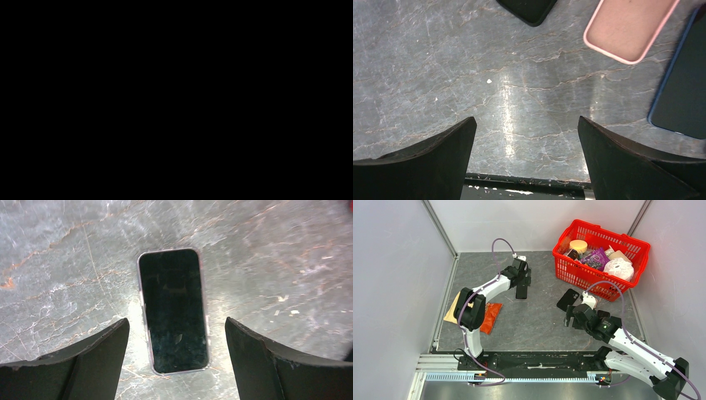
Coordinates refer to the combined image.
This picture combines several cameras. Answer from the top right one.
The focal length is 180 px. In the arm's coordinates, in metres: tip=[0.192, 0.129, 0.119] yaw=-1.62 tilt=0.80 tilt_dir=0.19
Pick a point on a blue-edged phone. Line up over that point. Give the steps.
Blue-edged phone: pixel (681, 95)
Spot straight below the gripper: (544, 104)
Error right in the picture: about 0.165 m
Error up in the picture: about 0.015 m
Picture right, in the arm's axes = (cos(yaw), sin(yaw)) = (cos(-1.62), sin(-1.62)) = (-0.049, -0.999)
Picture up, in the arm's axes = (-sin(yaw), cos(yaw)) = (0.999, -0.049)
Move = error right * picture right + error up * picture up = 0.165 * (-0.049, -0.999) + 0.015 * (0.999, -0.049) = (0.007, -0.166) m
Goal = tip + move = (0.192, 0.129) + (0.007, -0.166) = (0.199, -0.037) m
Length of the move = sqrt(0.007^2 + (-0.166)^2) = 0.166 m
Lined up before moving (within 0.02 m)? 0.166 >= 0.02, so no
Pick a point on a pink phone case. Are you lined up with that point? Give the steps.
Pink phone case: pixel (630, 29)
Spot straight below the gripper: (544, 104)
Error right in the picture: about 0.104 m
Error up in the picture: about 0.095 m
Picture right, in the arm's axes = (cos(yaw), sin(yaw)) = (cos(-1.62), sin(-1.62)) = (-0.049, -0.999)
Picture up, in the arm's axes = (-sin(yaw), cos(yaw)) = (0.999, -0.049)
Move = error right * picture right + error up * picture up = 0.104 * (-0.049, -0.999) + 0.095 * (0.999, -0.049) = (0.090, -0.109) m
Goal = tip + move = (0.192, 0.129) + (0.090, -0.109) = (0.282, 0.020) m
Length of the move = sqrt(0.090^2 + (-0.109)^2) = 0.141 m
Lined up (within 0.02 m)? 0.141 >= 0.02, so no
